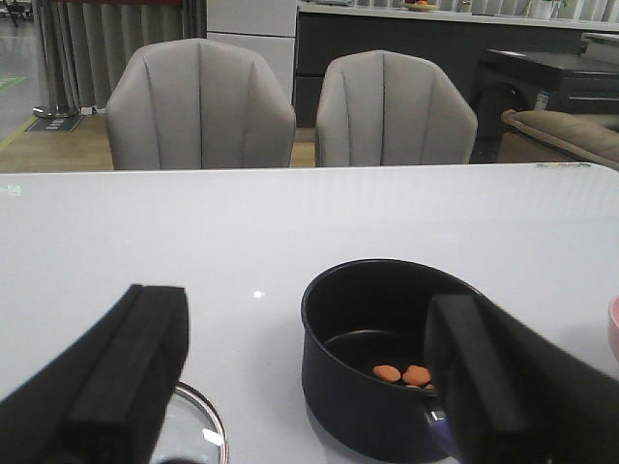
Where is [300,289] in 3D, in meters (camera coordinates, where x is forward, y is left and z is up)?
(0.559, 0.012, -0.093)

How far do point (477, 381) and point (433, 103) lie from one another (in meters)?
1.386

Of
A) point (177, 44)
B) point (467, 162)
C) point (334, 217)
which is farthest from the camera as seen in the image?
point (467, 162)

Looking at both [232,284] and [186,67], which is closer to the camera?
[232,284]

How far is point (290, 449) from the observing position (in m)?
0.370

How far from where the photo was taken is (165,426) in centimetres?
38.1

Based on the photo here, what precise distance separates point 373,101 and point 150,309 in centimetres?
135.6

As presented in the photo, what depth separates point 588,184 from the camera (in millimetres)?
964

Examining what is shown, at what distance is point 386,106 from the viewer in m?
1.410

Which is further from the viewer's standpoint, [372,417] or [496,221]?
[496,221]

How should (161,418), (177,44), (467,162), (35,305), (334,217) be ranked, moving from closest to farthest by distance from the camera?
(161,418) < (35,305) < (334,217) < (177,44) < (467,162)

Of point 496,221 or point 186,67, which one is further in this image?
point 186,67

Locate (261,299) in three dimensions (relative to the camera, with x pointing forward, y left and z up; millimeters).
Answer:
(537, 55, -101)

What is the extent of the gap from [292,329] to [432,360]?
0.401m

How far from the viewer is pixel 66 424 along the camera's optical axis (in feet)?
0.227

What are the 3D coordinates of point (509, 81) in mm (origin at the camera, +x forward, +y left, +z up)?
(2161, -899, 583)

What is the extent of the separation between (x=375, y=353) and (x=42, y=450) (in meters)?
0.430

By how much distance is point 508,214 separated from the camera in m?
0.803

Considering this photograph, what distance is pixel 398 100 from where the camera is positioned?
55.23 inches

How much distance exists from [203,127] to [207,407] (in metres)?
1.034

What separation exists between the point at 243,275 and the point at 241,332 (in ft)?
0.343

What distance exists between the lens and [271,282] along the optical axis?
569mm

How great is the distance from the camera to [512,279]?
61.7 cm
